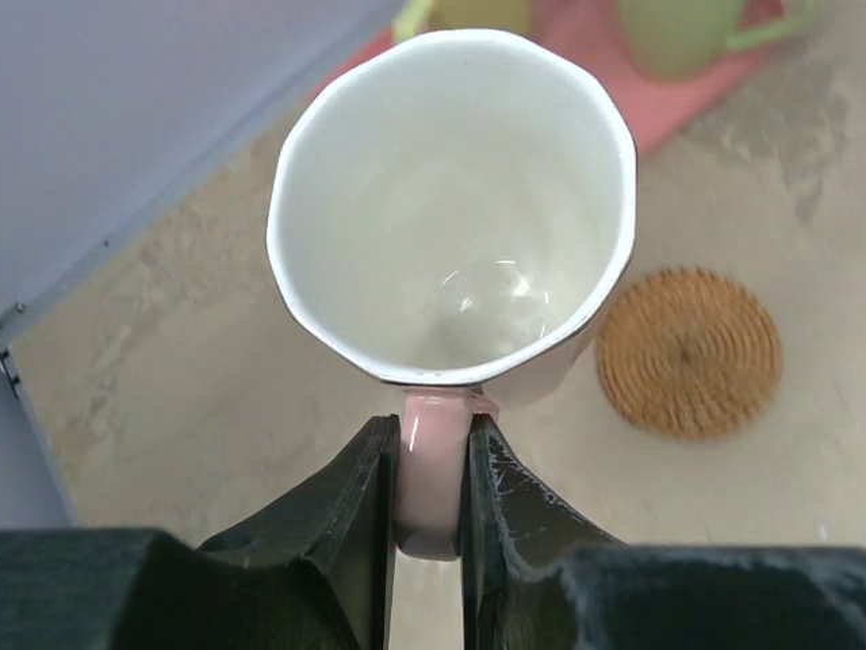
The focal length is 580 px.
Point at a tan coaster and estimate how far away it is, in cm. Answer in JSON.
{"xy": [689, 348], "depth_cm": 35.6}
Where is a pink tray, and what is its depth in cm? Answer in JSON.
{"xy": [577, 33], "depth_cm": 42.8}
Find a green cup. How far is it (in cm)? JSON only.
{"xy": [681, 33], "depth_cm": 34.4}
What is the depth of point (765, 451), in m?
0.336
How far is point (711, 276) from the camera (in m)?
0.363
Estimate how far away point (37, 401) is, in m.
0.472
